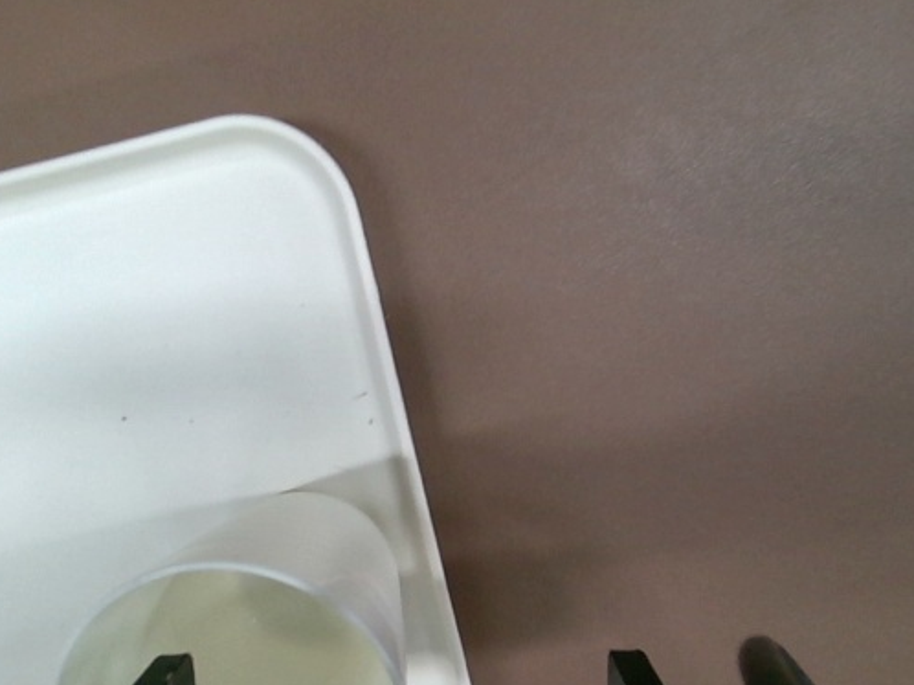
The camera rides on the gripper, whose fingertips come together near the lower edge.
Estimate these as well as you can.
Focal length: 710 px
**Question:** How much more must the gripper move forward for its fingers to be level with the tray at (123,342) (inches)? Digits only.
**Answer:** 2.4

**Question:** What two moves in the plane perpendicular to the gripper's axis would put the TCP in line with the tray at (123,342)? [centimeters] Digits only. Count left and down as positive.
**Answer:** (8.8, -7.2)

